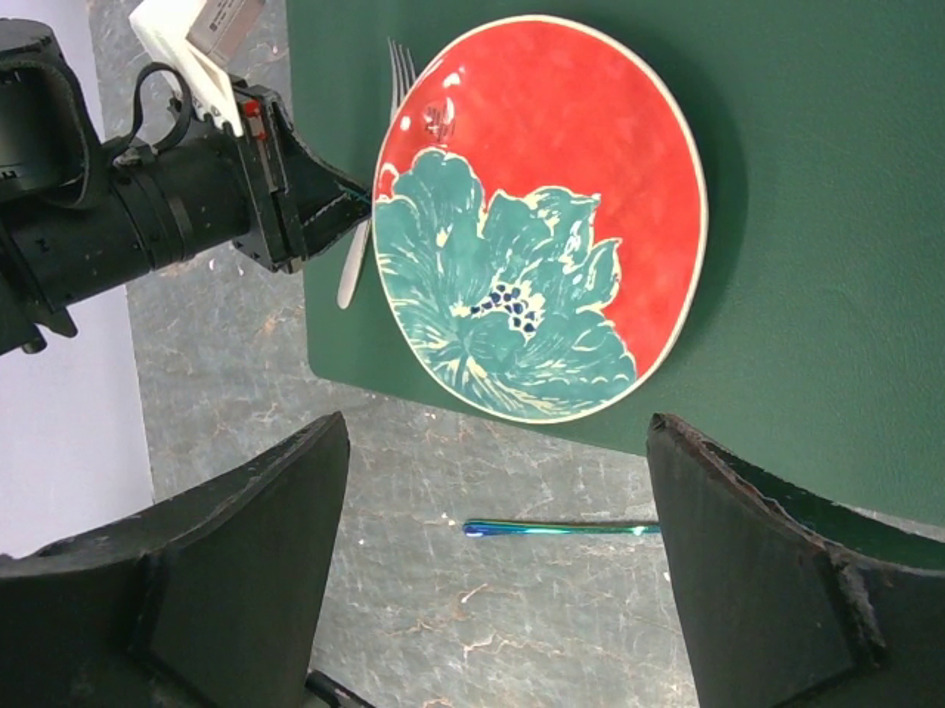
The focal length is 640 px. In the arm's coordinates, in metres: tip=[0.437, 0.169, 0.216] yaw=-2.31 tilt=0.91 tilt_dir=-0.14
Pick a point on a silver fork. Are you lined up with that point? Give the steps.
Silver fork: at (399, 55)
Going straight down, the gripper lands at: (745, 330)
Gap right in the image ≈ -0.226 m
Gap up in the image ≈ 0.163 m
Image right, in the arm's axes = (cos(yaw), sin(yaw)) = (cos(-2.31), sin(-2.31)) = (-0.674, -0.739)
Image up, in the arm's axes = (-sin(yaw), cos(yaw)) = (0.739, -0.674)
Move = gap right × image right + gap up × image up = -0.226 × (-0.674, -0.739) + 0.163 × (0.739, -0.674) = (0.273, 0.057) m
Target = tip + move = (0.437, 0.169) + (0.273, 0.057) = (0.710, 0.226) m
Length of the move = √(0.273² + 0.057²) = 0.279 m
Lined up (within 0.02 m)? 0.279 ≥ 0.02, so no
